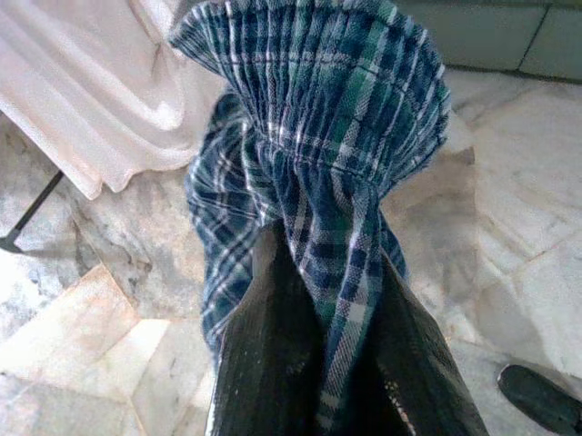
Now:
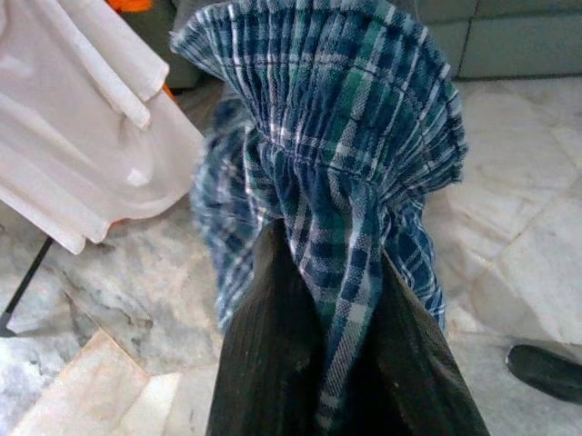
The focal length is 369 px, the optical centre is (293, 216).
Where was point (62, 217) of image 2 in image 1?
[77, 145]
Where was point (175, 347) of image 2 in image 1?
[169, 295]
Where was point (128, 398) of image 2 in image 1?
[116, 334]
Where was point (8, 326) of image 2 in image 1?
[16, 242]
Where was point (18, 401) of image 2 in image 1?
[15, 314]
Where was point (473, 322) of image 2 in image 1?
[472, 331]
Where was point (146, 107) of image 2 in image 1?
hidden
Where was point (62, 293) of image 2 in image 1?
[70, 221]
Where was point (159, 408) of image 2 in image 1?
[144, 350]
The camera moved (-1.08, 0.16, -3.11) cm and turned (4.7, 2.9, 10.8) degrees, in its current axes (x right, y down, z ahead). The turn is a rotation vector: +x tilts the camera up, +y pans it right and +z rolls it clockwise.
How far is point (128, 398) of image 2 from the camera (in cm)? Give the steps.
Match in image 1: (116, 334)
Lens distortion: small
With the camera's turn undone = (116, 334) rotated by (-4.7, -2.9, -10.8) degrees = (116, 407)
Parallax in x = 116 - 128 = -12 px
Pixels from centre = 116 - 293 = -177 px
Depth = (focal length * move right - pixels from centre * move ahead) / parallax = (369 * (-1.08) - (-177) * (-3.11)) / (-12) = (-398.52 - 550.47) / (-12) = -948.99 / (-12) = 79.1 cm
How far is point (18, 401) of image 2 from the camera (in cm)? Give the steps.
Match in image 1: (15, 314)
Lens distortion: small
With the camera's turn undone = (15, 314) rotated by (-4.7, -2.9, -10.8) degrees = (3, 408)
Parallax in x = 3 - 18 = -15 px
Pixels from centre = 3 - 293 = -290 px
Depth = (focal length * move right - pixels from centre * move ahead) / parallax = (369 * (-1.08) - (-290) * (-3.11)) / (-15) = (-398.52 - 901.9) / (-15) = -1300.42 / (-15) = 86.7 cm
